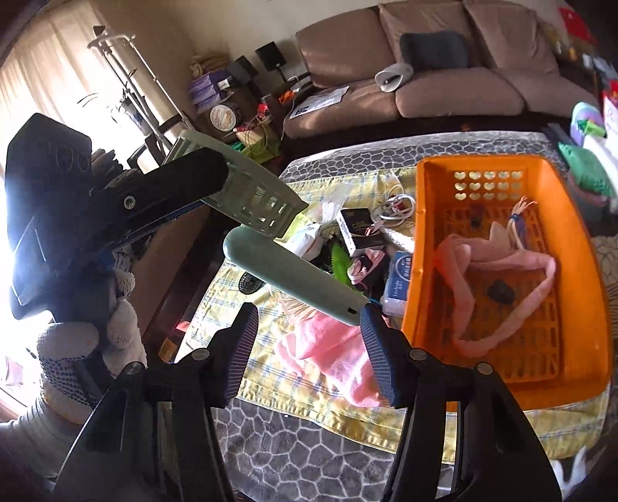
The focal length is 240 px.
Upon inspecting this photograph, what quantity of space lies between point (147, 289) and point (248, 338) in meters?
0.88

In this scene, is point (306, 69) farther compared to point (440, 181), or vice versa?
point (306, 69)

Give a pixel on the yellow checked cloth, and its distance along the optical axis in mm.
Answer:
[269,387], 302 mm

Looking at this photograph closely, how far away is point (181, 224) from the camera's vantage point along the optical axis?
0.90 m

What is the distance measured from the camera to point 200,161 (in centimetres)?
8.0

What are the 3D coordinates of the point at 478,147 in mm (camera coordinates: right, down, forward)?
(413, -244, 426)

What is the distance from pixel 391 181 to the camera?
45.4 centimetres

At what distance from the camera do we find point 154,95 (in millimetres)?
1196

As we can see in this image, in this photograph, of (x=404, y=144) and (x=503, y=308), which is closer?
(x=503, y=308)

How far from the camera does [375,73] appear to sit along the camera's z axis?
1.17m

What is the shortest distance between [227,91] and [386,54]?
3.976ft

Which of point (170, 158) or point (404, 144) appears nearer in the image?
point (170, 158)

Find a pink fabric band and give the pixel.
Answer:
[503,265]

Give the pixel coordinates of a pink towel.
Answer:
(332, 351)

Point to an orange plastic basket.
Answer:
(583, 247)

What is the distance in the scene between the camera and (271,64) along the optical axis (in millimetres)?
1383

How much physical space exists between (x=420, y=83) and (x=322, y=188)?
0.82 m

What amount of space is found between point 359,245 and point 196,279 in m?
0.83

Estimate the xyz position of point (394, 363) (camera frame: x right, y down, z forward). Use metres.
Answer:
(0.031, 0.040, 0.073)

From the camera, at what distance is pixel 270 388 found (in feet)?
0.98

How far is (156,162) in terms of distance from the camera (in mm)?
1042
